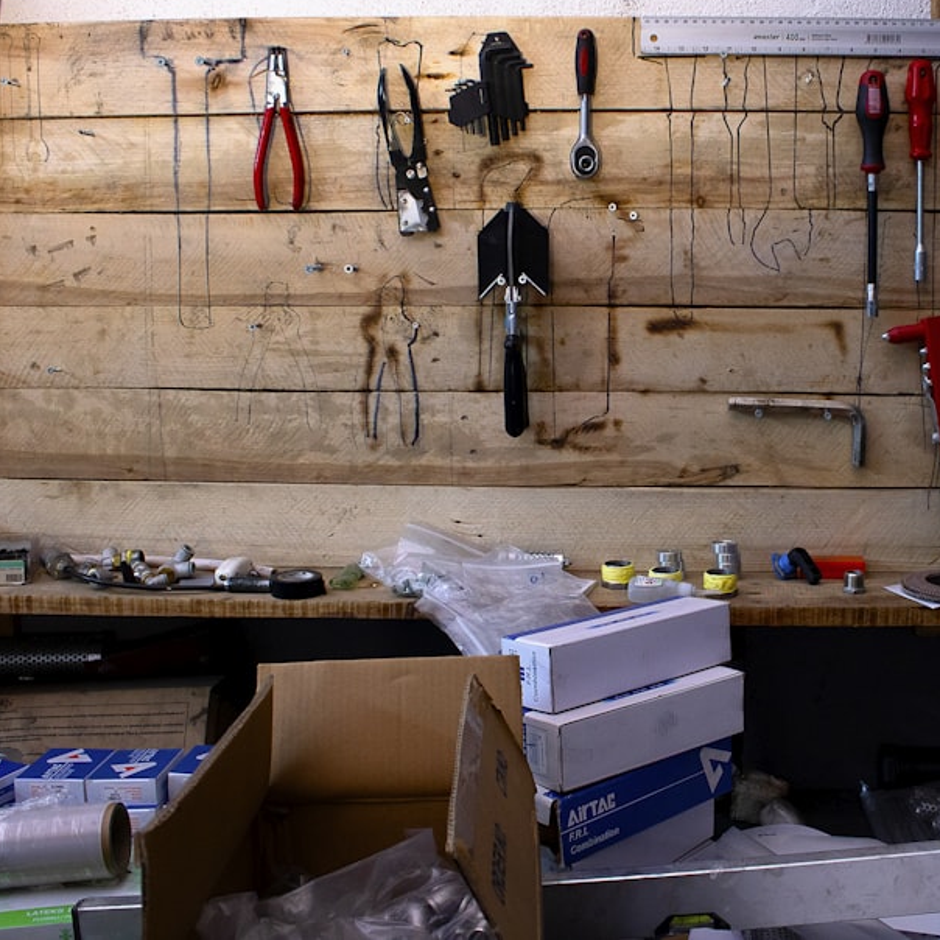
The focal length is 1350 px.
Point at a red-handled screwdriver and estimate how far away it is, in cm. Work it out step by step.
Position in the image: (870, 161)
Edges: (870, 313), (873, 70)
Size in the image = √((873 − 870)² + (313 − 70)²) = 243 px
Actual size ≈ 32.2 cm
Depth = focal length × actual size ÷ size in the image = 1350 × 32.2 ÷ 243 = 178.9 cm
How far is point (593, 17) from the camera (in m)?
1.824
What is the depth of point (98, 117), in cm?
186.4
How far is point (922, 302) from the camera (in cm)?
184.0
